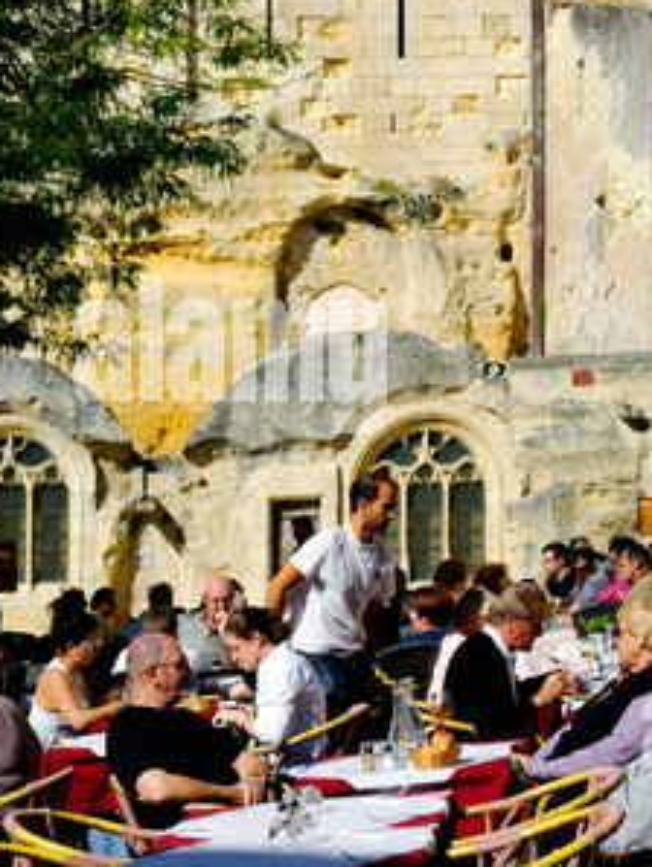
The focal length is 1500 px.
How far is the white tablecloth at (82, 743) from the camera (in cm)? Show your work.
Endpoints: (54, 747), (105, 753)
Physical size ≈ 20.7 cm
Size in pixels = sqrt((105 - 54)^2 + (753 - 747)^2) = 51 px
Depth = focal length * physical size / size in pixels = 1500 * 20.7 / 51 = 608.8 cm
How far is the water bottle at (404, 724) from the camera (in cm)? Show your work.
Endpoints: (407, 680), (401, 759)
Physical size ≈ 25.6 cm
Size in pixels = sqrt((407 - 401)^2 + (759 - 680)^2) = 79 px
Depth = focal length * physical size / size in pixels = 1500 * 25.6 / 79 = 486.1 cm
